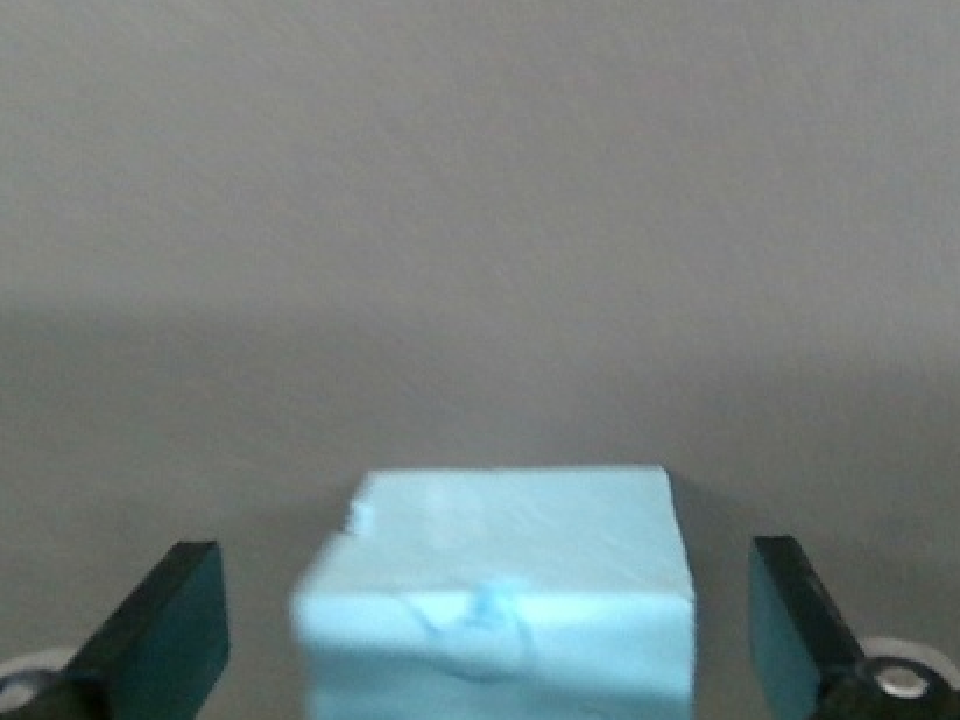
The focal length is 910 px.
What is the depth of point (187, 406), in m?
0.195
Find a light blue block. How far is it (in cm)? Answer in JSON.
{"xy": [497, 620], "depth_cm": 14.1}
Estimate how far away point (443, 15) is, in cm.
18.5
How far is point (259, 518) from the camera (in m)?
0.196
